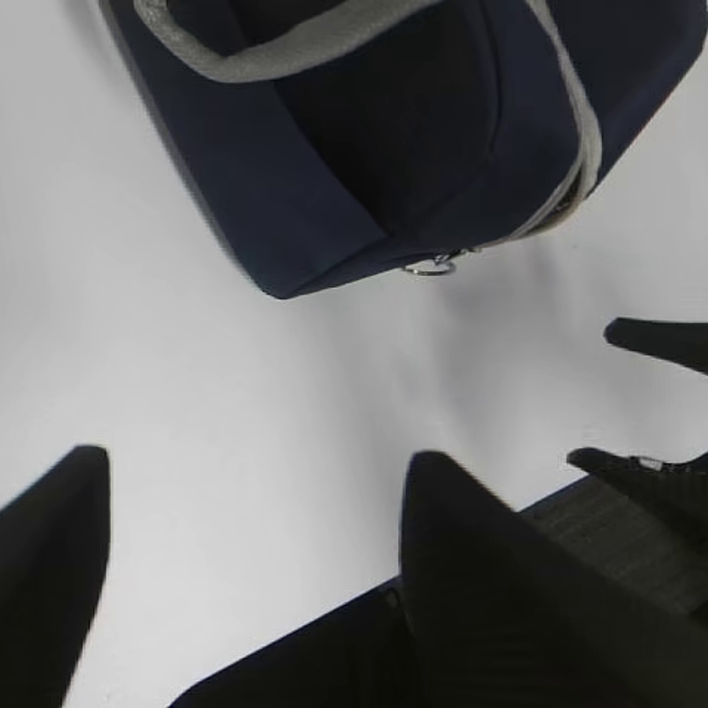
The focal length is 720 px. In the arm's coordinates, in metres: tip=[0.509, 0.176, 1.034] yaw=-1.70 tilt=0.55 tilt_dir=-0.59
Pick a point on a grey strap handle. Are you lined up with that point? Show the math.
Grey strap handle: at (354, 22)
Where the gripper would land: (120, 447)
Offset right in the picture ~ 0.052 m
Offset up in the picture ~ 0.141 m
Picture right, in the arm's axes = (cos(yaw), sin(yaw)) = (cos(-1.70), sin(-1.70)) = (-0.129, -0.992)
Picture up, in the arm's axes = (-sin(yaw), cos(yaw)) = (0.992, -0.129)
Move = offset right * picture right + offset up * picture up = 0.052 * (-0.129, -0.992) + 0.141 * (0.992, -0.129) = (0.133, -0.070) m
New position = tip + move = (0.509, 0.176) + (0.133, -0.070) = (0.642, 0.106) m
Distance to move = sqrt(0.133**2 + (-0.070)**2) = 0.150 m
Lined up (within 0.02 m)? 0.150 >= 0.02, so no
